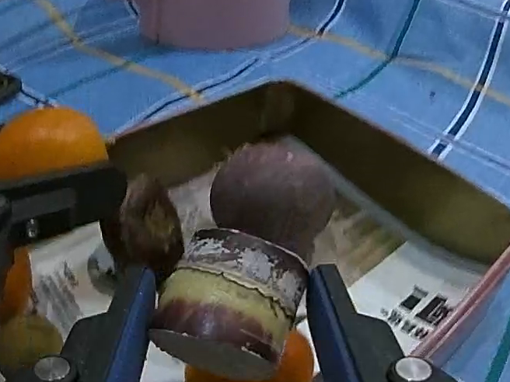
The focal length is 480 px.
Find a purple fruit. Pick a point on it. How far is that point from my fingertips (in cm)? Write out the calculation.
Where the fingertips would meet: pixel (230, 285), depth ≈ 12.9 cm
Purple fruit: pixel (271, 192), depth ≈ 18.0 cm
Ahead = object depth - fingertip depth = 18.0 - 12.9 = 5.1 cm
Right of the fingertips ≈ 1.6 cm
Down from the fingertips ≈ -2.2 cm
Distance = √(ahead² + right² + down²) = √(5.1² + 1.6² + (-2.2)²) = 5.8 cm
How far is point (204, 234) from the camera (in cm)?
11.5
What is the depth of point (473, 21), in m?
0.35
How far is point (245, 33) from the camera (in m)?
0.39
